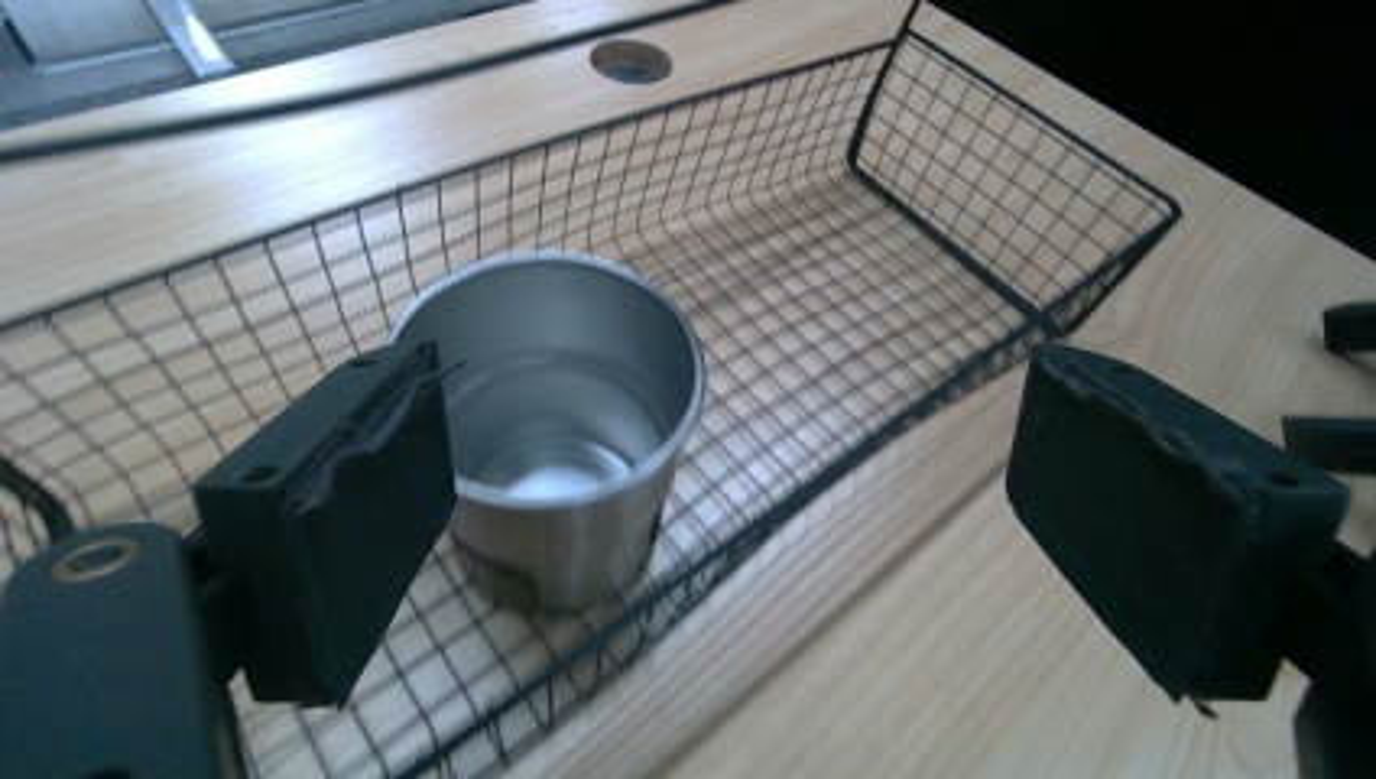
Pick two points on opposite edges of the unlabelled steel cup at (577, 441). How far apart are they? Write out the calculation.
Actual size ≈ 10.9 cm
Edge pixels: (515, 255), (626, 588)
Size in pixels = √((626 - 515)² + (588 - 255)²) = 351 px
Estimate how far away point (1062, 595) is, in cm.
24.9
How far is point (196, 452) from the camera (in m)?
0.24
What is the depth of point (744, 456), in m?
0.26
